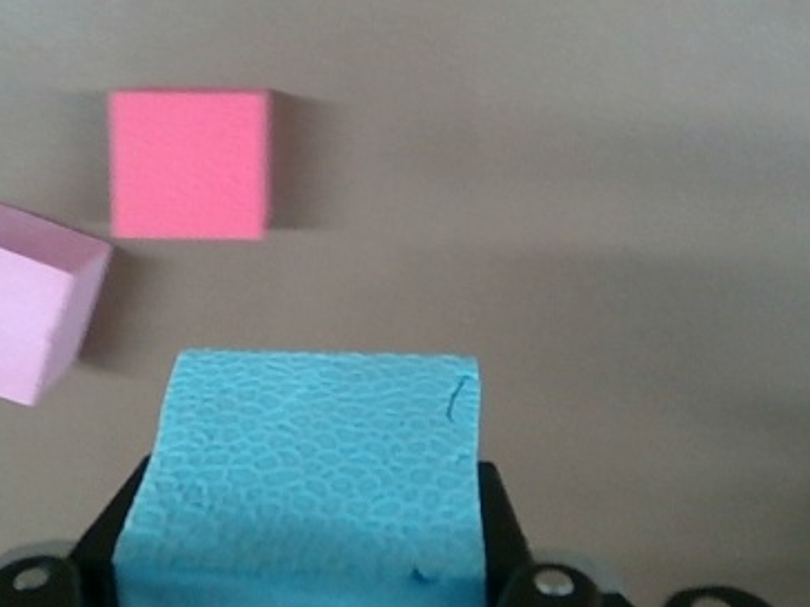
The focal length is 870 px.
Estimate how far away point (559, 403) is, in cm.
43.8
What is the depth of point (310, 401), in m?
0.151
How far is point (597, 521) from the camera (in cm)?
45.0
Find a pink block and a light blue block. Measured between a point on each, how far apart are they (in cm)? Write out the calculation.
Pink block: at (5, 283), depth: about 35.5 cm
Light blue block: at (299, 559), depth: about 12.2 cm
Gap across the image: about 14.2 cm
Depth gap = 35.5 - 12.2 = 23.3 cm
Straight-line distance = sqrt(gap across the image^2 + depth gap^2) = sqrt(14.2^2 + 23.3^2) = 27.3 cm
